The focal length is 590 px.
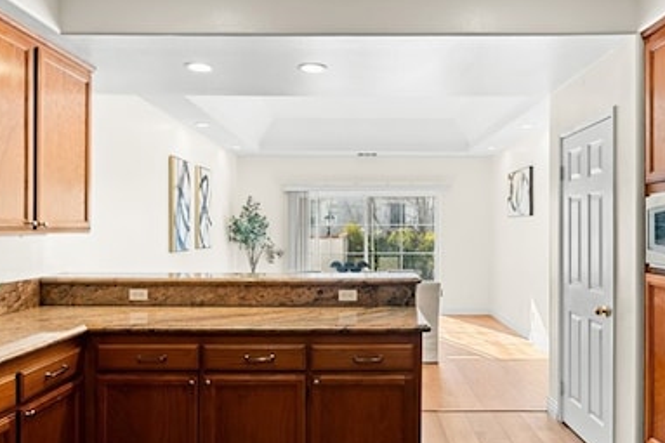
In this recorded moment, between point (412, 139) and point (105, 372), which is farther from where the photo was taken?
point (412, 139)

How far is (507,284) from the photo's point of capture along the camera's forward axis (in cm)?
804

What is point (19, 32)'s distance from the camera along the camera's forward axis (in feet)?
9.34

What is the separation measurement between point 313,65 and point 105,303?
1.88 m

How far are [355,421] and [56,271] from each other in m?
2.15

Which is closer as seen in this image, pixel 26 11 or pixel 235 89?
pixel 26 11

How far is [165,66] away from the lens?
360 centimetres

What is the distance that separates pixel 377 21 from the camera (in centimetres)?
300

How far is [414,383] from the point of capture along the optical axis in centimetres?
282

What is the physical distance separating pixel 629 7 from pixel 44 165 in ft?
10.0

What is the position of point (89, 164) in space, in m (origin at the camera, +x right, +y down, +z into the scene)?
(-1.41, -0.33, 3.53)

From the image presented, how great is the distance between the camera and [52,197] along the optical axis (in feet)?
10.3

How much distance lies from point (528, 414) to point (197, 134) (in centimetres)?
465

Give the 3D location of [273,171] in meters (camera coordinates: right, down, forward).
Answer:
(-0.91, -0.78, 9.29)

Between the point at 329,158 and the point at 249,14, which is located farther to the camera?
the point at 329,158

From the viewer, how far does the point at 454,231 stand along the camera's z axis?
30.1 ft

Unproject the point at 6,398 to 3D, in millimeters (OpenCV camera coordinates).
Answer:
(-1229, 671, 2280)

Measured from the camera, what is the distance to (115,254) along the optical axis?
461 centimetres

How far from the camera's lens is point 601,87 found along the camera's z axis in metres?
3.36

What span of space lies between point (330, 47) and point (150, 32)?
0.93 metres

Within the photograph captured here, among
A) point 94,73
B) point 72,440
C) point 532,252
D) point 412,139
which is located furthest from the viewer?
point 412,139

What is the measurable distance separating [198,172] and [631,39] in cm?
494

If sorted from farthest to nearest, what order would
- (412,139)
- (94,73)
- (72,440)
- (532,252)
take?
1. (412,139)
2. (532,252)
3. (94,73)
4. (72,440)
